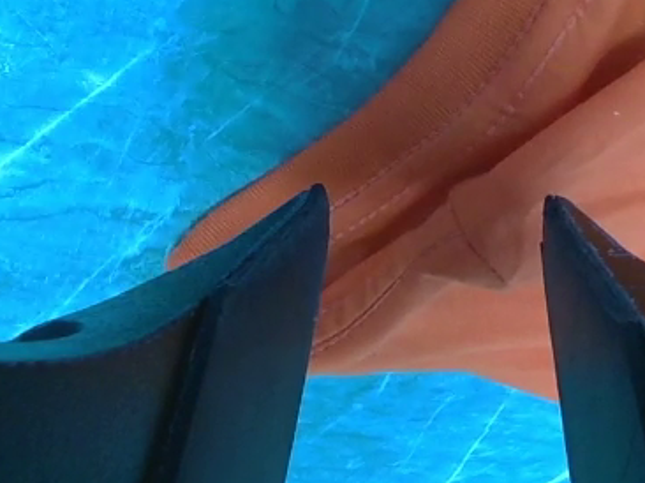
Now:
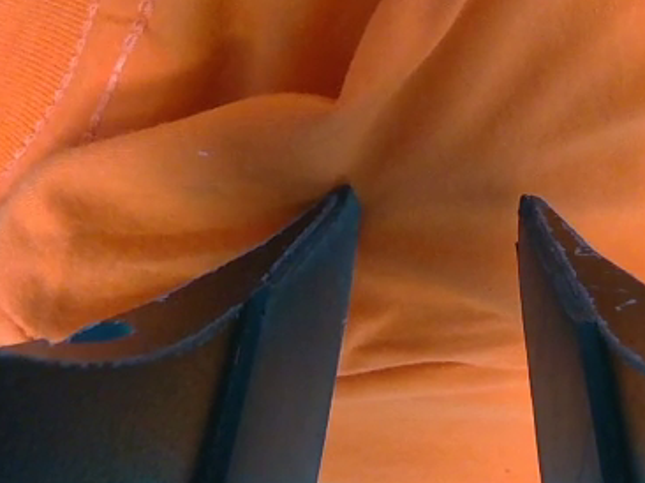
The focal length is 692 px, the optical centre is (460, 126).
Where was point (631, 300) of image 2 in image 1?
on the gripper
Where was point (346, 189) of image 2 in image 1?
moved
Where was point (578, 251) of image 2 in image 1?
on the gripper
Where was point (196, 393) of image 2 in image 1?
on the gripper
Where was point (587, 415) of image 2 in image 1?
on the gripper
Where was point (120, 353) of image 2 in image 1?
on the gripper
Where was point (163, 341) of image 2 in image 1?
on the gripper
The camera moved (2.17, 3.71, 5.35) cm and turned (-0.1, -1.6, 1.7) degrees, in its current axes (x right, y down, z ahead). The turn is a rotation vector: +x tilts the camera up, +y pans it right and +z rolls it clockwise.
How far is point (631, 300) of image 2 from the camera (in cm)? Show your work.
Match in image 1: it moves with the camera, so can't triangulate
Estimated depth ≈ 8.9 cm
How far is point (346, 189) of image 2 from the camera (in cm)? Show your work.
Match in image 1: it moved, so can't triangulate
Estimated depth ≈ 14.0 cm
